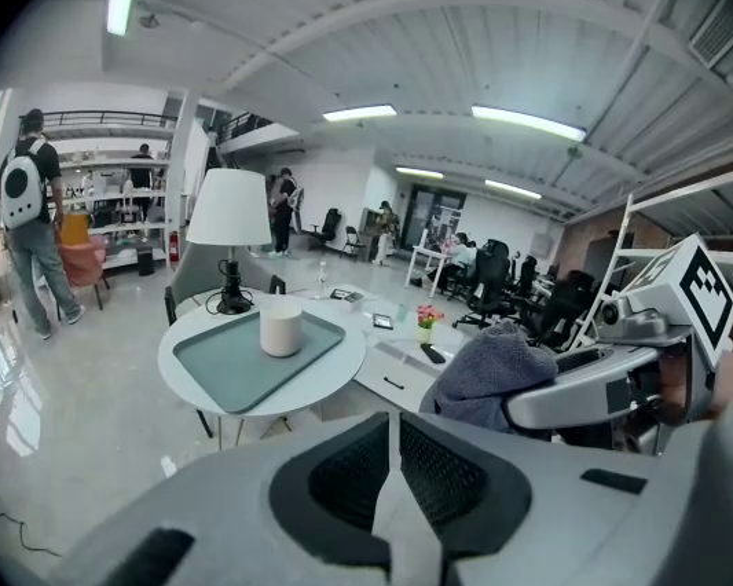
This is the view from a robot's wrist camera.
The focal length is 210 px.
Where along the depth axis is the table lamp, counting from the camera? Use a full sentence. Answer 'not visible' if you can't see it.
=> From the lens, the table lamp is about 409 millimeters away.
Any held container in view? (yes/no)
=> No
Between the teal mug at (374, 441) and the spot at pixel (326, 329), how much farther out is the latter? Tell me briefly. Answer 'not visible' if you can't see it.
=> not visible
